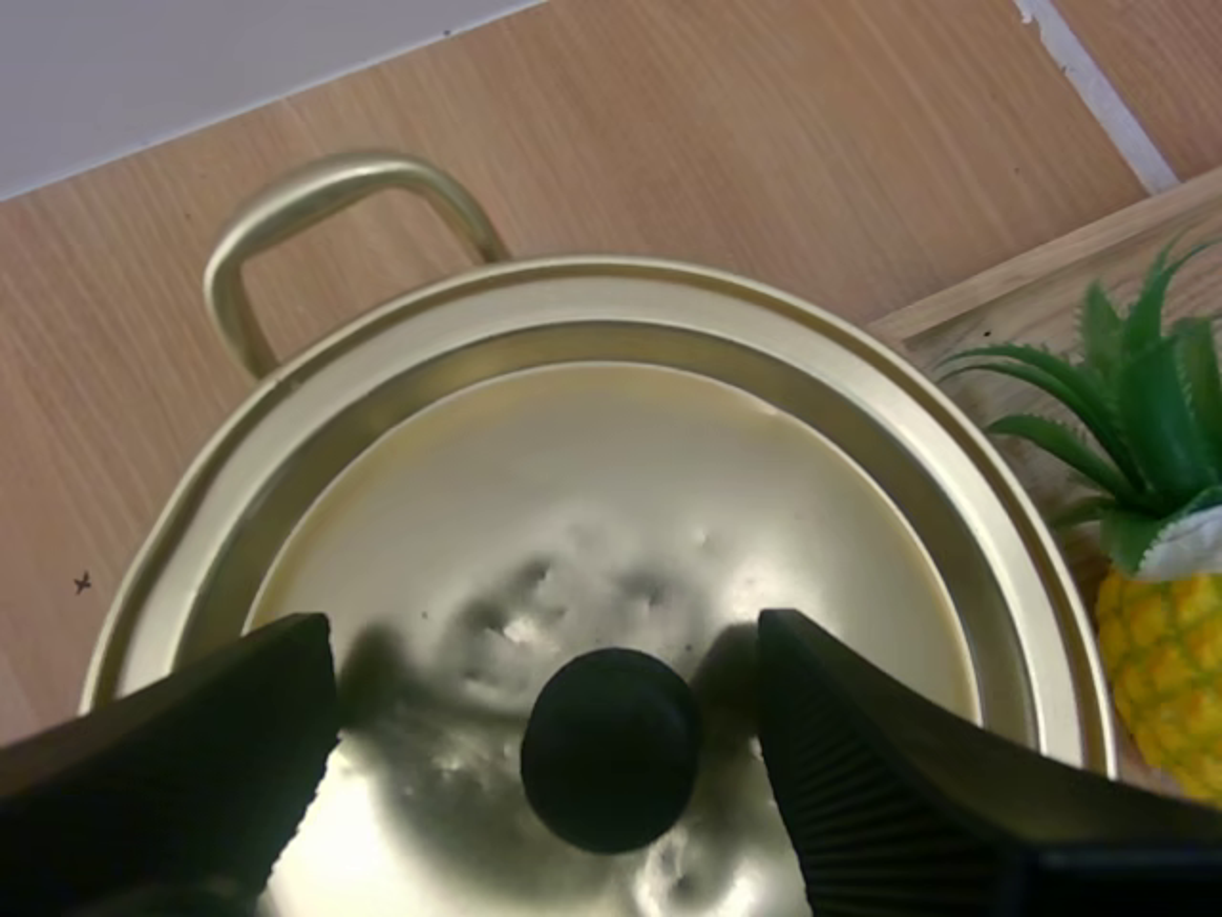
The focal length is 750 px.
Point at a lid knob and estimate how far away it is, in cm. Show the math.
Location: (613, 749)
Edge pixels: (591, 850), (631, 649)
Size in pixels = sqrt((631 - 591)^2 + (850 - 649)^2) = 205 px
Physical size: about 2.9 cm
Depth = focal length * physical size / size in pixels = 750 * 2.9 / 205 = 10.6 cm
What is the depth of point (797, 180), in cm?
23.4
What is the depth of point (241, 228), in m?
0.12
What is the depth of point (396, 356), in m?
0.13
